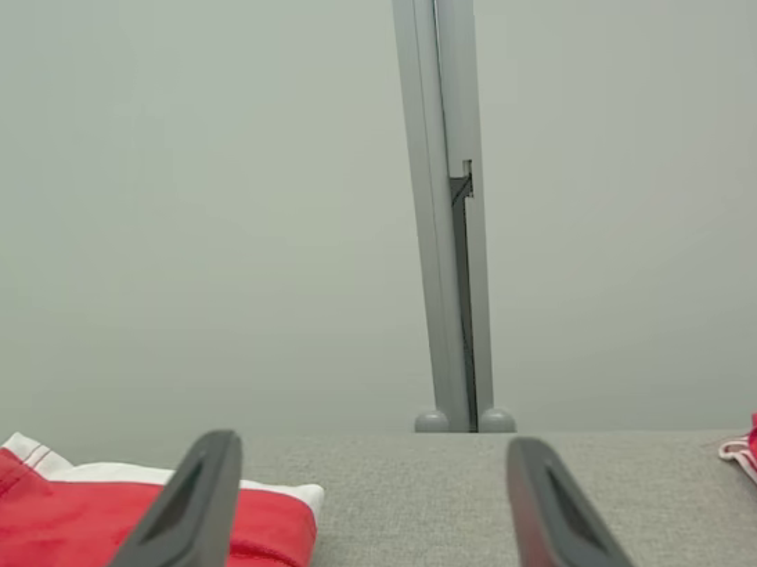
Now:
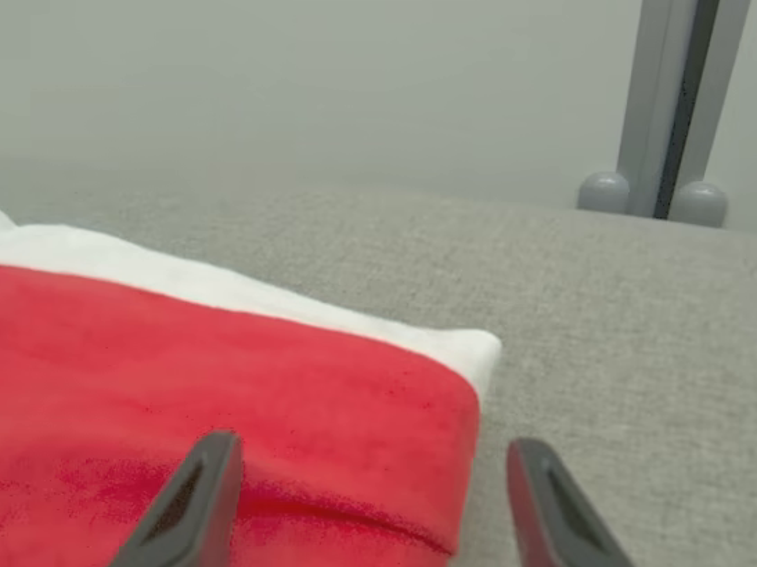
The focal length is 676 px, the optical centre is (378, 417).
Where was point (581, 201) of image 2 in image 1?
[416, 430]
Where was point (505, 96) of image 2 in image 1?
[351, 369]
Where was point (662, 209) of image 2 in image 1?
[474, 429]
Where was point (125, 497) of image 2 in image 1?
hidden
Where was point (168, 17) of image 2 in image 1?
[101, 340]
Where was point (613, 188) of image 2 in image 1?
[437, 420]
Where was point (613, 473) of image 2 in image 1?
[391, 548]
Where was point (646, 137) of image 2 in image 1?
[450, 385]
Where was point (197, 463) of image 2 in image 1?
on the gripper
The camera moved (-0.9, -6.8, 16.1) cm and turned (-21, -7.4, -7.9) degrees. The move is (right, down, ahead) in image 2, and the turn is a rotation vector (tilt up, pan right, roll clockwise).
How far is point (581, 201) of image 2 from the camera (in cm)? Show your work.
Same point in image 1: (416, 430)
Lens distortion: small
Without the rotation = (416, 430) rotated by (21, 7.4, 7.9) degrees = (526, 183)
Parallax in x = 526 − 581 = -55 px
Pixels from centre = 526 − 378 = 148 px
Depth = (focal length × move right − pixels from centre × move ahead) / parallax = (676 × (-0.9) − 148 × 16.1) / (-55) = (-608.4 − 2382.8) / (-55) = -2991.2 / (-55) = 54.4 cm
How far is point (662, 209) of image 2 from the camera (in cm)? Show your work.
Same point in image 1: (474, 429)
Lens distortion: small
Without the rotation = (474, 429) rotated by (21, 7.4, 7.9) degrees = (590, 190)
Parallax in x = 590 − 662 = -72 px
Pixels from centre = 590 − 378 = 212 px
Depth = (focal length × move right − pixels from centre × move ahead) / parallax = (676 × (-0.9) − 212 × 16.1) / (-72) = (-608.4 − 3413.2) / (-72) = -4021.6 / (-72) = 55.9 cm
